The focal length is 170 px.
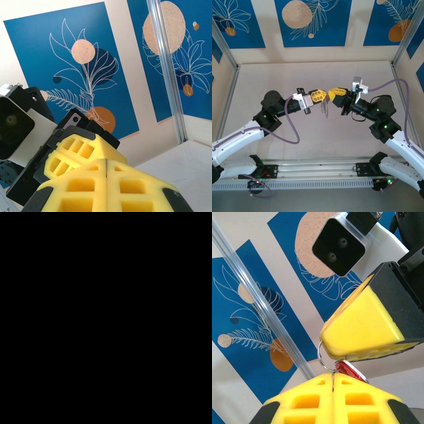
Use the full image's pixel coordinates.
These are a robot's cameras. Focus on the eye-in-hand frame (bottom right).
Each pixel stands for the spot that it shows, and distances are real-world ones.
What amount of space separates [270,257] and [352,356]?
2.428ft

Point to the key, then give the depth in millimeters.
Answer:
(350,370), 94 millimeters

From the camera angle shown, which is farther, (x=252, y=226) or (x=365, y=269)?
(x=252, y=226)

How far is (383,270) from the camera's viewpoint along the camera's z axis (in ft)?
0.349

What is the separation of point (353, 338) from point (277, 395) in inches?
29.49

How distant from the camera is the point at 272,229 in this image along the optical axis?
693mm

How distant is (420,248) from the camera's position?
119 mm

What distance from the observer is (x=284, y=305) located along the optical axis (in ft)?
2.675

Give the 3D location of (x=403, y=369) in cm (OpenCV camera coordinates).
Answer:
(36.3, 21.8, 70.5)

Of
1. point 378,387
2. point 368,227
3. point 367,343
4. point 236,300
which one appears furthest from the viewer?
point 236,300

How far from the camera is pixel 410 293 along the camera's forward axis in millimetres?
121

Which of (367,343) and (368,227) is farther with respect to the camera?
(368,227)

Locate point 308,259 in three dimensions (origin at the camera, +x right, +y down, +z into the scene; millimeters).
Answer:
(-38, -230, 687)

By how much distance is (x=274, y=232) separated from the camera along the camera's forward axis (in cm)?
69.7

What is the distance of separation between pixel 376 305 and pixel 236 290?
2.610 ft

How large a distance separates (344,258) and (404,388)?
0.570m

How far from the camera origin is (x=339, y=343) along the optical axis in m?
0.092

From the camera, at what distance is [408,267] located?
5.02 inches
